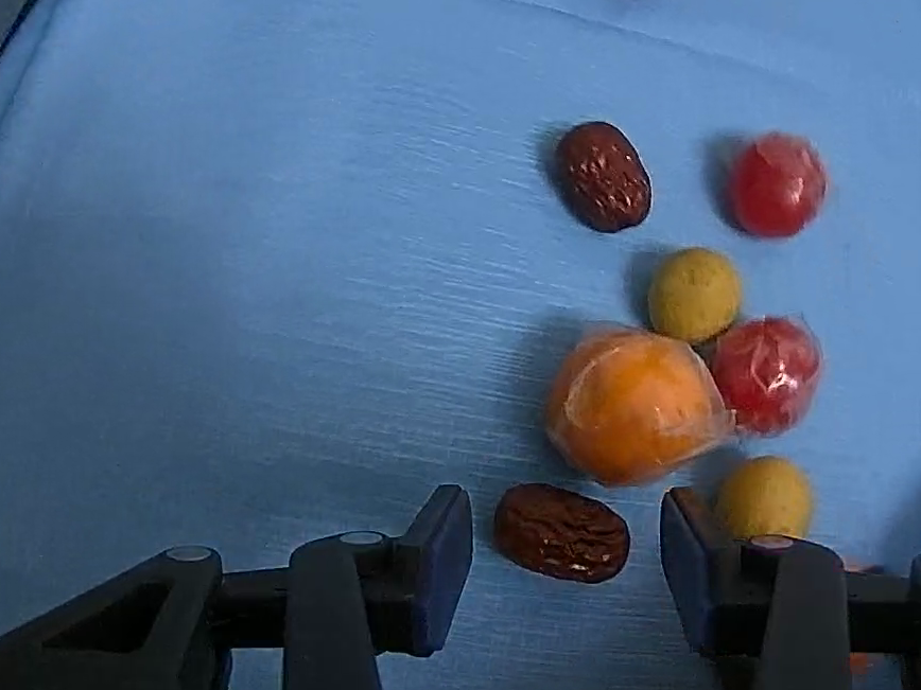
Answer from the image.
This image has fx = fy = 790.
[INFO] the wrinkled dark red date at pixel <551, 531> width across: 2.1 centimetres
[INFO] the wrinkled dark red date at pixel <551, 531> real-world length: 3.4 centimetres
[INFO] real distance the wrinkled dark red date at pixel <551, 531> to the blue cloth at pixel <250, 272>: 10.1 centimetres
